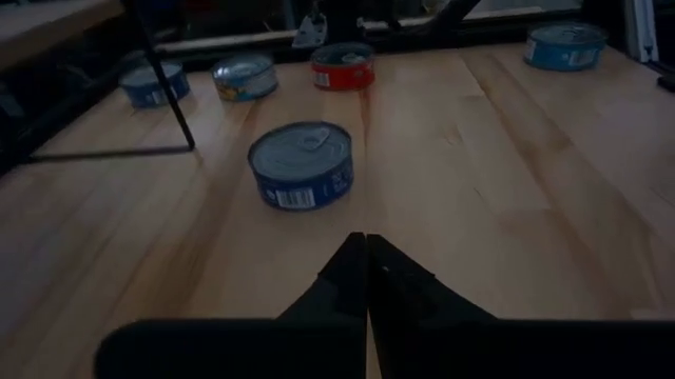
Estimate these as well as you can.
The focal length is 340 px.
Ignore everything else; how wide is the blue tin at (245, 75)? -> Around 3.0 inches
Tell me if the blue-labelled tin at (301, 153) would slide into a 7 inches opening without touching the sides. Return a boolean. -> True
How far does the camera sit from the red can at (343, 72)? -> Around 16.1 inches
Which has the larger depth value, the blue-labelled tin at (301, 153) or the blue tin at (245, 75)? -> The blue tin
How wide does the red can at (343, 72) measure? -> Around 3.0 inches
